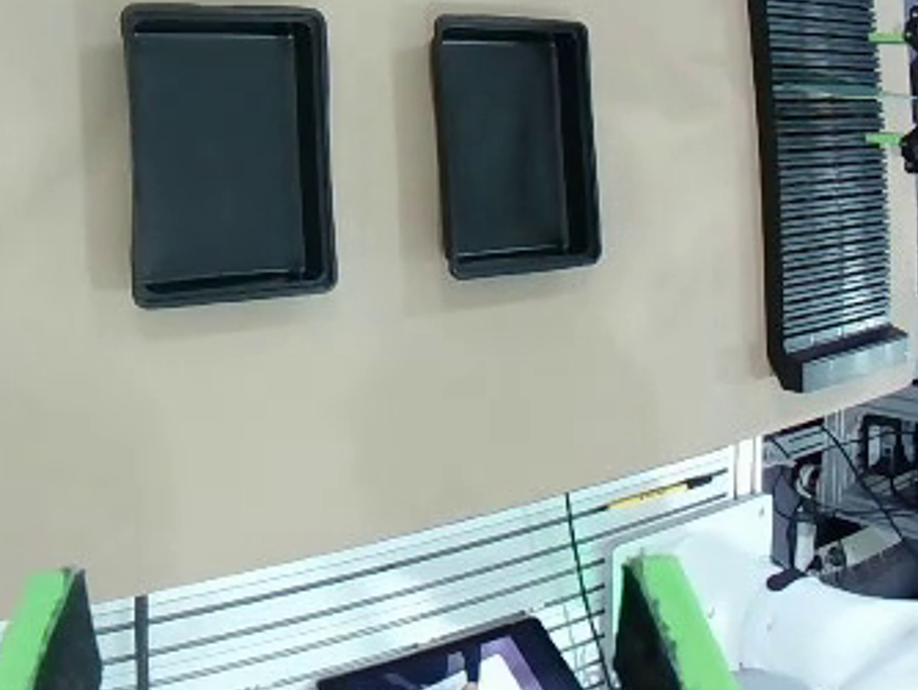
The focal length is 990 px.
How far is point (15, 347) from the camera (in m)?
0.603
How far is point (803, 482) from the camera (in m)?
2.149
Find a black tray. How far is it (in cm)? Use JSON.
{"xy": [229, 81], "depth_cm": 65.0}
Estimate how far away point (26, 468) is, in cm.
61.0
